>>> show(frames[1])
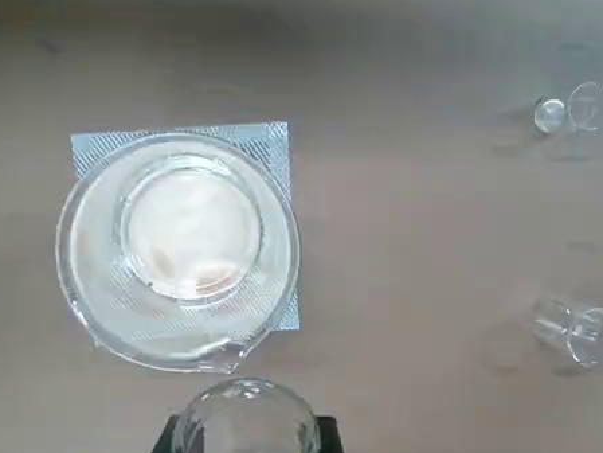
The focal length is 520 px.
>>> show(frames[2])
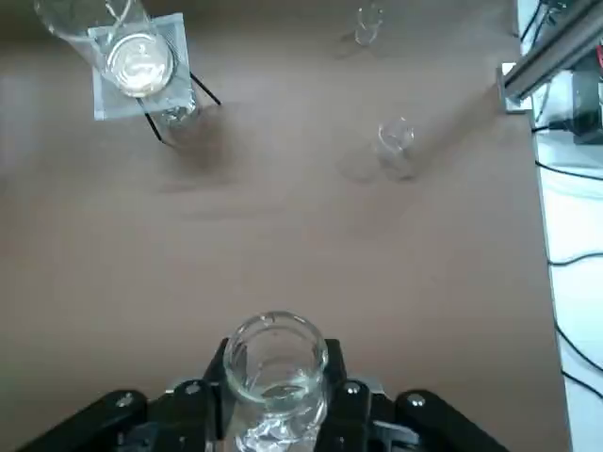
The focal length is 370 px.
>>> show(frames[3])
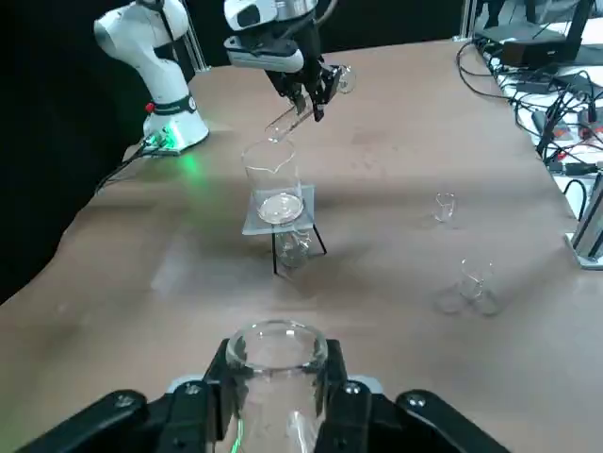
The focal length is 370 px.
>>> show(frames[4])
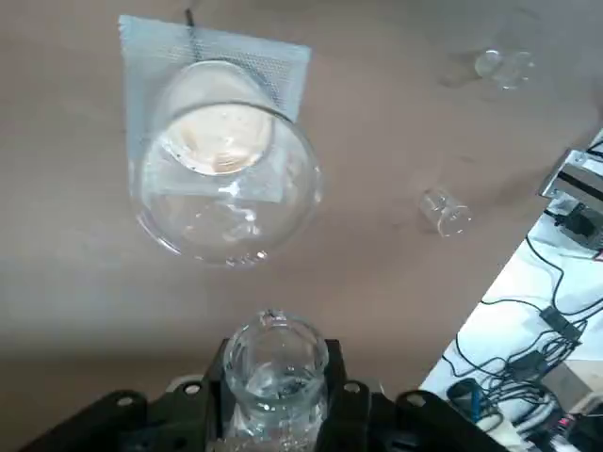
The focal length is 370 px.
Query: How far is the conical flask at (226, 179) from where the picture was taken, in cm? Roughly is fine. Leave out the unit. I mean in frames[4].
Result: 19
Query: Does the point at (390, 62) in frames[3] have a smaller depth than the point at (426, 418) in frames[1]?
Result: no
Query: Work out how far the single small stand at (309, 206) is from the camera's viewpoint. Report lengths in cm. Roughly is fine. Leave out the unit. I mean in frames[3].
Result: 67
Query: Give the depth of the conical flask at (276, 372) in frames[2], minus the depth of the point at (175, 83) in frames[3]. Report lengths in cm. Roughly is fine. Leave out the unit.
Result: -92
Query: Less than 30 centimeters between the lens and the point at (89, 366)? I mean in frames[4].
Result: no
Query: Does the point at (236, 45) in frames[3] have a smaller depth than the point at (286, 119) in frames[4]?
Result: no
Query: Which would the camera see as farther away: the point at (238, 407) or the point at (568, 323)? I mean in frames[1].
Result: point at (568, 323)
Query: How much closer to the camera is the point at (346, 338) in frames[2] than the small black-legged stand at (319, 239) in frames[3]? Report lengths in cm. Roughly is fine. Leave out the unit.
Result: 21
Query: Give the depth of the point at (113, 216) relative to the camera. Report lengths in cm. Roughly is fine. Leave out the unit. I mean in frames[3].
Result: 96
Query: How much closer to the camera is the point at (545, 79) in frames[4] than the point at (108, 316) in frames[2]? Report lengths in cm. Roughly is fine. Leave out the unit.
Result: 8
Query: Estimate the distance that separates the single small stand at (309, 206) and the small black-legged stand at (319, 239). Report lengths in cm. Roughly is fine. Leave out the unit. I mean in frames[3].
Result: 11
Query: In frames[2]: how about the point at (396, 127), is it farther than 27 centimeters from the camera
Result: yes
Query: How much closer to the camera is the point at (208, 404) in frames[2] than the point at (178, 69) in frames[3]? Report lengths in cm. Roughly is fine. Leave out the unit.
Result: 96
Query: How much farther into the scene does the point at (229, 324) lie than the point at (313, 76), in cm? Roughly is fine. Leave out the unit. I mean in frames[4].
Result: 18
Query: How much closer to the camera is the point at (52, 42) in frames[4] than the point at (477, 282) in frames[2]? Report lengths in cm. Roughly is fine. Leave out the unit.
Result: 22
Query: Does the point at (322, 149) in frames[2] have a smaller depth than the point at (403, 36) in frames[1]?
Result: no
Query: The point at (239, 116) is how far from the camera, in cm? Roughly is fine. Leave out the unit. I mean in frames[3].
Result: 128
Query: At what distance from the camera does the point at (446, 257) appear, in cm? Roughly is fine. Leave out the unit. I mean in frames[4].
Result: 62
